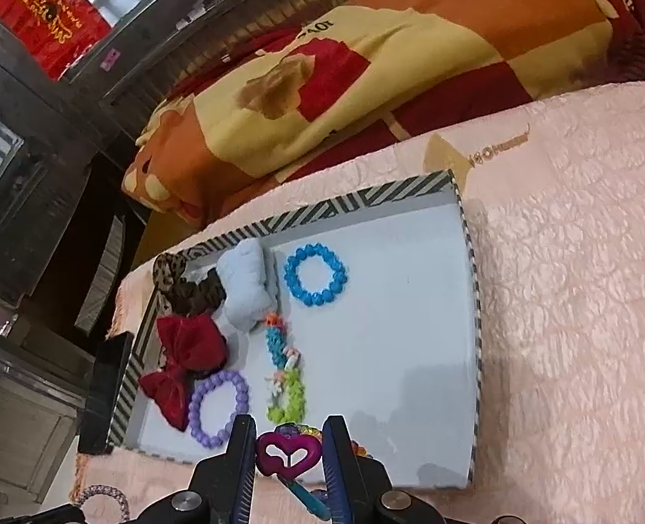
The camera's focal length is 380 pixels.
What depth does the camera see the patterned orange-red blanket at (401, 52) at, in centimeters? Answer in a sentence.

Looking through the camera, the patterned orange-red blanket at (401, 52) is about 30.5 centimeters away.

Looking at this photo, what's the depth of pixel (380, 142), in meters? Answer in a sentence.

Pixel (380, 142) is at a depth of 0.371 meters.

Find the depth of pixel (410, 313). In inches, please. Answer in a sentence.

The camera sees pixel (410, 313) at a depth of 10.5 inches.

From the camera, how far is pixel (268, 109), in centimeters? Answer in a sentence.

From the viewpoint of this photo, pixel (268, 109) is 36.3 centimeters away.

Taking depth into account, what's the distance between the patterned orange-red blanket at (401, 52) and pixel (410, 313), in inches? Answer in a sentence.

Measured point to point, the patterned orange-red blanket at (401, 52) and pixel (410, 313) are 9.1 inches apart.

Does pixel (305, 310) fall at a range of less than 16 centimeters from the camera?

nope

